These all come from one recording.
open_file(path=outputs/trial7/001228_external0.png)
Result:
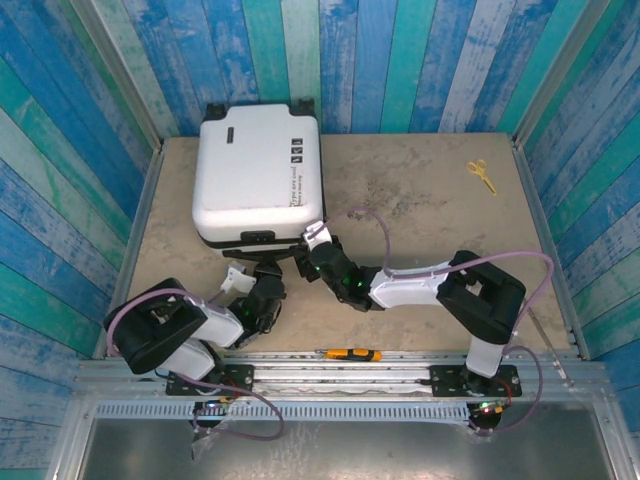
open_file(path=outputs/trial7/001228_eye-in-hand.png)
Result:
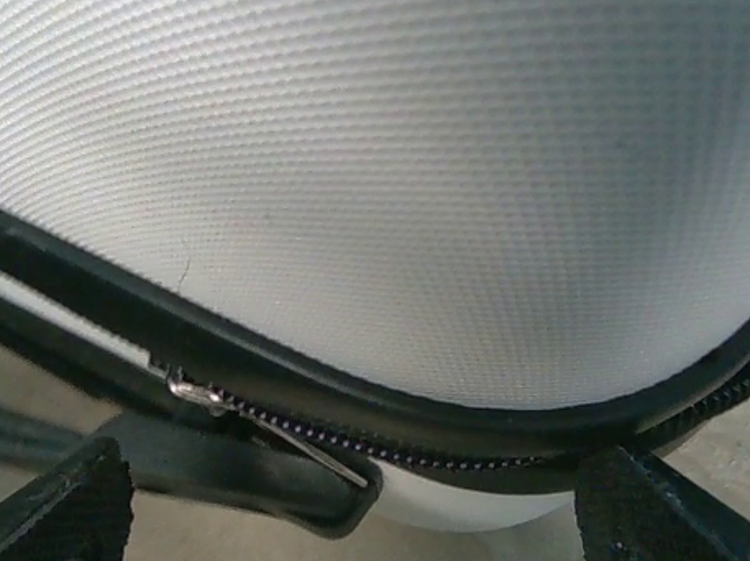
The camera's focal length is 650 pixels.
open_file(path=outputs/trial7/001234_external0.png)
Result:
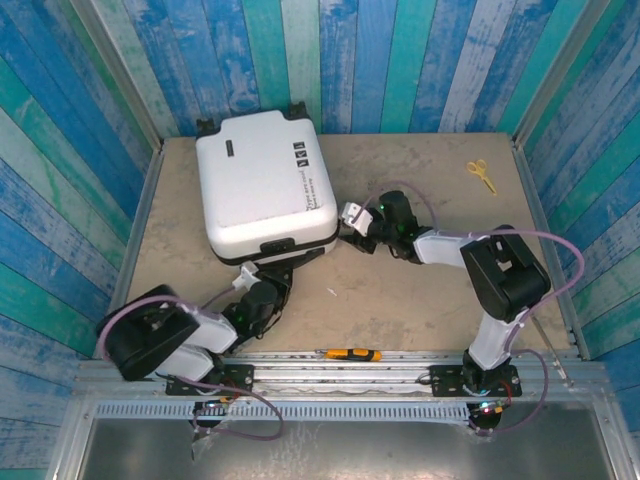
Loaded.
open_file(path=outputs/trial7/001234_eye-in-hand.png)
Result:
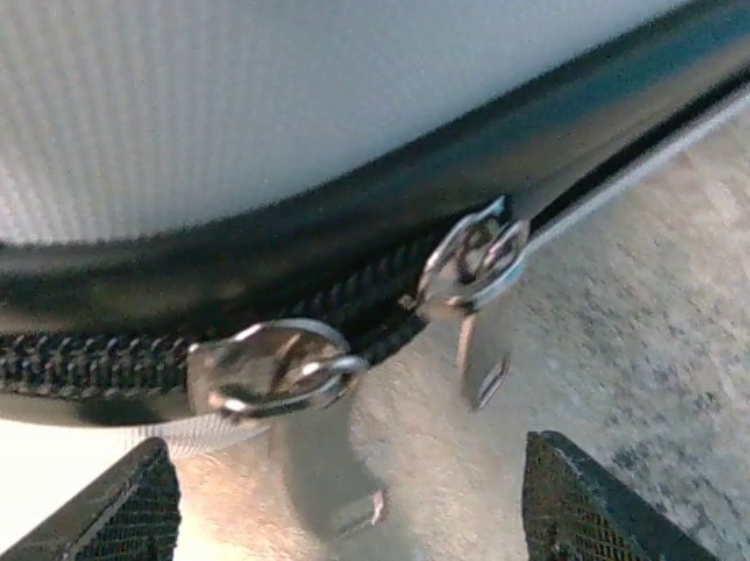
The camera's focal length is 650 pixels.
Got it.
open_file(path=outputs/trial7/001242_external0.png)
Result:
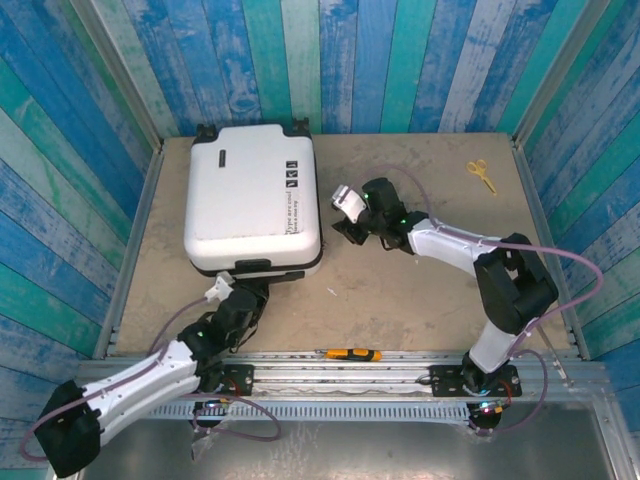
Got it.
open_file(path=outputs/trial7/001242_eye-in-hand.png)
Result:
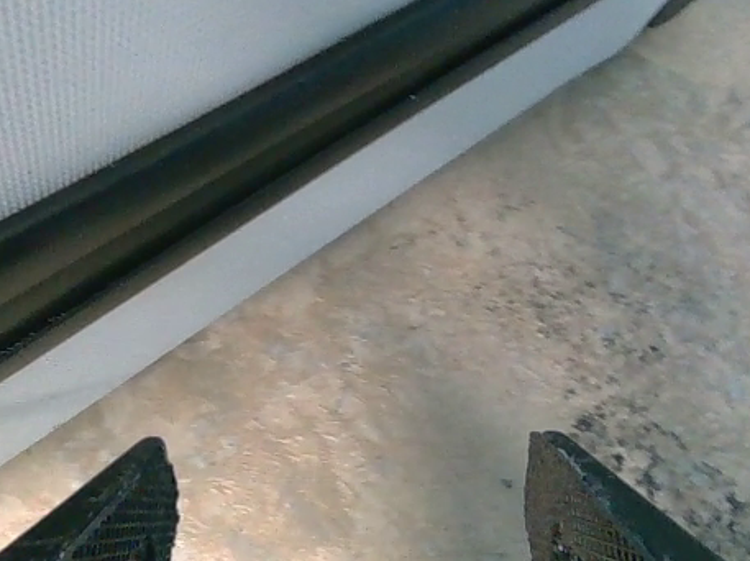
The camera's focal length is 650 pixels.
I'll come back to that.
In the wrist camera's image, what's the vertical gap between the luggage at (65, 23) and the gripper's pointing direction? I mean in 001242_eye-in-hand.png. Offset is 0.062 m up.
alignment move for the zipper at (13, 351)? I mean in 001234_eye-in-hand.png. The offset is 0.041 m to the left and 0.026 m up.
